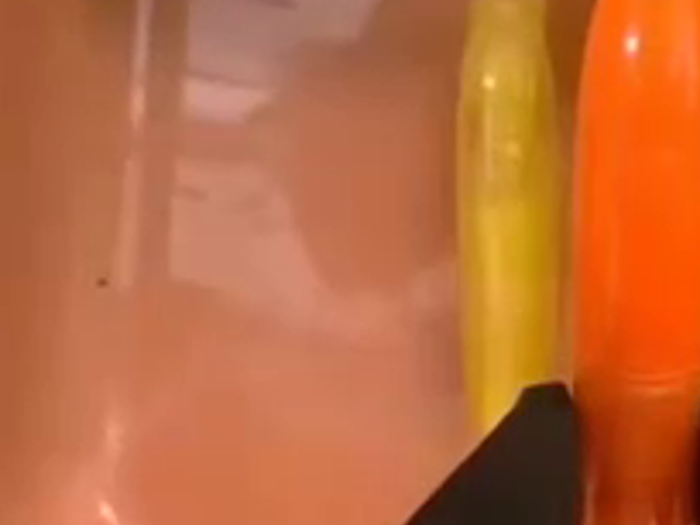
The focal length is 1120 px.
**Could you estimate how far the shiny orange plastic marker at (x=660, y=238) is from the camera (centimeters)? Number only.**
8.8

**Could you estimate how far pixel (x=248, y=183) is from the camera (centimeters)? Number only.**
15.4

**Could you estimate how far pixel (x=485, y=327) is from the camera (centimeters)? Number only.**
13.6

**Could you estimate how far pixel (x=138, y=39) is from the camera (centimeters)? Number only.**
15.0

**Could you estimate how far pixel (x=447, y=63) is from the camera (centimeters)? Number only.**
14.3

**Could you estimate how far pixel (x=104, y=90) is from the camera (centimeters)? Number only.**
15.1

